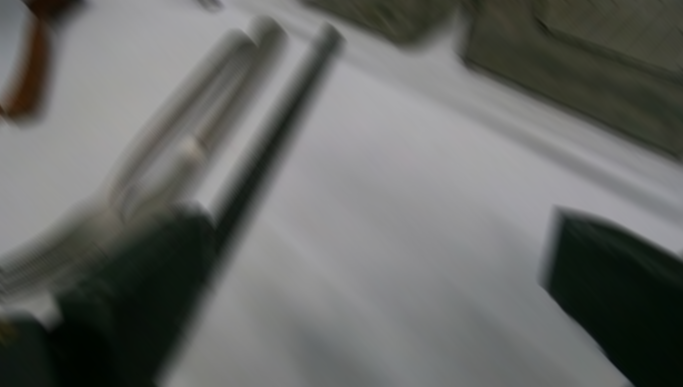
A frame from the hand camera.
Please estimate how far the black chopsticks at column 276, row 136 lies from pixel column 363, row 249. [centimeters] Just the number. 7.1
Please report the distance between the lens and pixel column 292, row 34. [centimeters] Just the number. 22.0
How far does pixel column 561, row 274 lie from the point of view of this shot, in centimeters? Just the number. 8.1
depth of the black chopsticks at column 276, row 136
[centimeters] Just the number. 16.6
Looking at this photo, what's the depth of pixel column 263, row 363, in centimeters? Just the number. 11.1
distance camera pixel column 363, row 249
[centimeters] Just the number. 13.1
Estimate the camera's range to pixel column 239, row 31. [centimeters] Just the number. 22.8
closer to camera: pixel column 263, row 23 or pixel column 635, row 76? pixel column 635, row 76
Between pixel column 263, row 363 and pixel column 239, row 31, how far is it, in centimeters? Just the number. 20.3
